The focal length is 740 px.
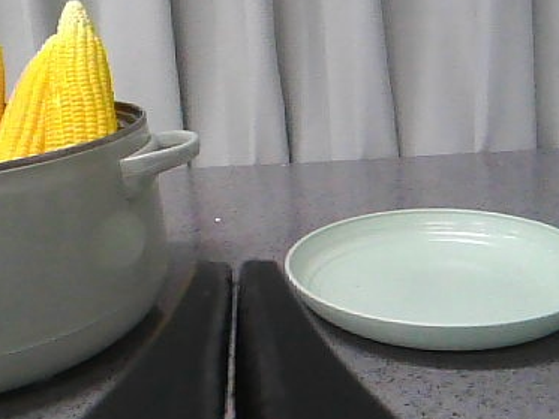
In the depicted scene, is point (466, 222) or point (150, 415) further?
point (466, 222)

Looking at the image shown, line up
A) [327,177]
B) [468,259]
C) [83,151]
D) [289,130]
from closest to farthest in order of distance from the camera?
[83,151]
[468,259]
[327,177]
[289,130]

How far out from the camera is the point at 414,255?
553 millimetres

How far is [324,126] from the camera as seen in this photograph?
88.6cm

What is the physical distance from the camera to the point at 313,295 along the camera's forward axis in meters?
0.455

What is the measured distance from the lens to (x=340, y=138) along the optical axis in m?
0.885

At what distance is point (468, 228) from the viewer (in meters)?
0.568

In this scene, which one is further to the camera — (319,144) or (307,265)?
(319,144)

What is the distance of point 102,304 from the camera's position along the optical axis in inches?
16.46

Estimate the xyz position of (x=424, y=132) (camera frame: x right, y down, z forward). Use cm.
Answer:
(17.0, -9.1, 87.9)

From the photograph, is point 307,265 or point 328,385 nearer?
point 328,385

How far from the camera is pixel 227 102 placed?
883 mm

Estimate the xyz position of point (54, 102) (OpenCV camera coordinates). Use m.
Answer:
(-0.149, -0.070, 0.481)

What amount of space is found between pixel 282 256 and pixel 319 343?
49.9cm

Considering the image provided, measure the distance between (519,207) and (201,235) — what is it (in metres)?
0.281

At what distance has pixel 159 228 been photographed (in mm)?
476

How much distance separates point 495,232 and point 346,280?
120mm

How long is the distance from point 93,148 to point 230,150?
1.618 ft

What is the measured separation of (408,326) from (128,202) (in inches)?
6.72

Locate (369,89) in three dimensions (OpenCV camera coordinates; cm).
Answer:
(10.3, -13.8, 85.1)

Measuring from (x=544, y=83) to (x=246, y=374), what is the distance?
0.828 m

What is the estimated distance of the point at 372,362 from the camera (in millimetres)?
431

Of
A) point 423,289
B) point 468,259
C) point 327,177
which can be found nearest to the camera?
point 423,289
